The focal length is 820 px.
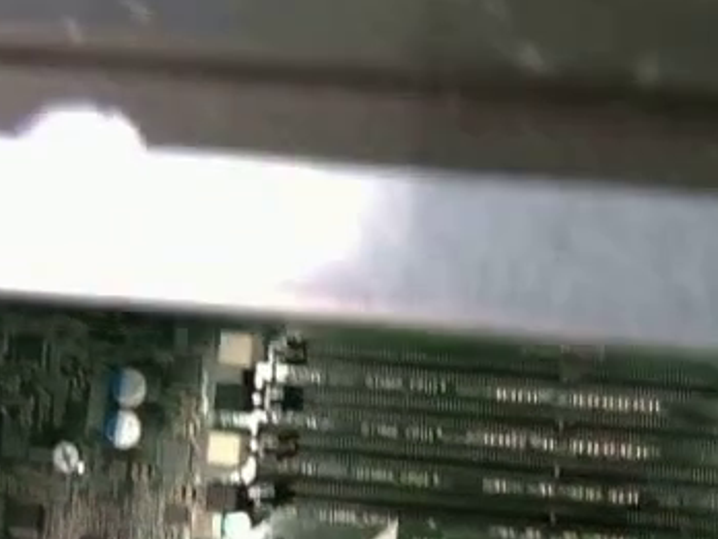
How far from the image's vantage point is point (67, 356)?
0.198m

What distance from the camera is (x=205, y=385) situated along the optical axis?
193mm

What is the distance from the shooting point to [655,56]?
0.034 m

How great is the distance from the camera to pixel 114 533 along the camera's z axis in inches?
7.57

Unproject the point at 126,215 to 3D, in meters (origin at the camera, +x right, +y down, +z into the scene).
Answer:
(-0.010, -0.002, 0.038)

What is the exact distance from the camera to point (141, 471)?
0.631 ft

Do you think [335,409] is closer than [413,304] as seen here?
No

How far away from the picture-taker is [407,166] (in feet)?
0.119

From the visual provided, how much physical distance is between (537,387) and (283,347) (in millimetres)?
57

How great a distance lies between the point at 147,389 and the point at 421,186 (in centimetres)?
16.8

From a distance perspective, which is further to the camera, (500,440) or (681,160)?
(500,440)

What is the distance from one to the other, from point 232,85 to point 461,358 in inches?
5.78

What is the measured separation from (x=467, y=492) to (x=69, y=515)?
0.300ft

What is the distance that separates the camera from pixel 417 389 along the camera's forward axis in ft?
0.605

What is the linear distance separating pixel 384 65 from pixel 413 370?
0.152 m

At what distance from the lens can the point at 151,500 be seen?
19.2cm

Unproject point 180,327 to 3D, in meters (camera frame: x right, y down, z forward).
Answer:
(-0.041, 0.013, 0.195)

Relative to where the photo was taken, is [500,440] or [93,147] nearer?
[93,147]

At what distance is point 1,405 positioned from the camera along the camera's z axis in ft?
0.654

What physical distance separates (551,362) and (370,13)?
153mm

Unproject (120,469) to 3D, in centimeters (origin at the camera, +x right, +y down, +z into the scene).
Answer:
(-5.4, 4.6, 19.4)
